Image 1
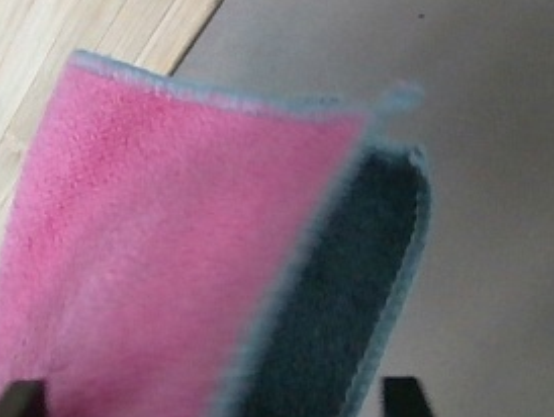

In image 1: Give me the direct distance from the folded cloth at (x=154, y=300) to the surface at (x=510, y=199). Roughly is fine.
13in.
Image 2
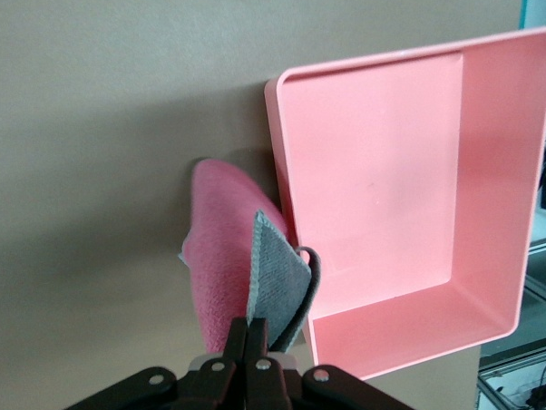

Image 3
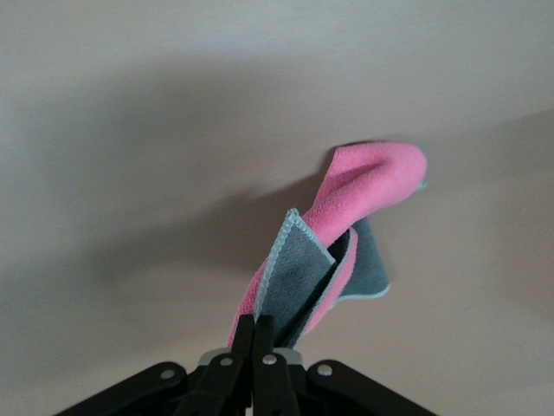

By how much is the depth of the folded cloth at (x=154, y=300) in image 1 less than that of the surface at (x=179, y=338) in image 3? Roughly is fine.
7in.
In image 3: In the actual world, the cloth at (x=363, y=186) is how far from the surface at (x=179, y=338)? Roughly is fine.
9in.
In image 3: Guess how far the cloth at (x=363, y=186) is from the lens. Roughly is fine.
10in.
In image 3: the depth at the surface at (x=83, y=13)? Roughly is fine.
8in.
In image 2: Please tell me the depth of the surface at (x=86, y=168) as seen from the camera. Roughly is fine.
13in.
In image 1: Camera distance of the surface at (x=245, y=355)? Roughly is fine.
6in.
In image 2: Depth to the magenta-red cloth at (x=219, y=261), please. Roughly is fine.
8in.
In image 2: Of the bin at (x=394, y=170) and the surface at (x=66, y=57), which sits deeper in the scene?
The bin at (x=394, y=170).
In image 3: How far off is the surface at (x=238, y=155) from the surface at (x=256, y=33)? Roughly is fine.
3in.
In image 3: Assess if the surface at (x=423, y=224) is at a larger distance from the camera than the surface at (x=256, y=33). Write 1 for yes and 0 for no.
1
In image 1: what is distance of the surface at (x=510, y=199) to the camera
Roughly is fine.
17in.
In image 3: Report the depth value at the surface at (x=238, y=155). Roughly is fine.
10in.
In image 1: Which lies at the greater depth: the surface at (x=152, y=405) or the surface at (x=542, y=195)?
The surface at (x=542, y=195).
